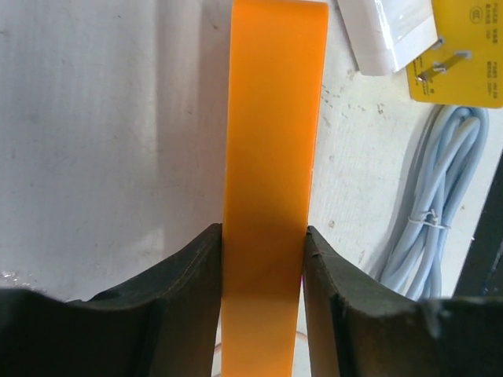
Prompt: The power strip located at <497, 50> stays put; to reach it, must the orange strip located at <280, 27> move farther from the camera or closer to it?
Response: farther

Prompt: The orange strip located at <280, 27> stays where it is. Does the power strip located at <497, 50> need to be moved left or right to reach it?
Response: left

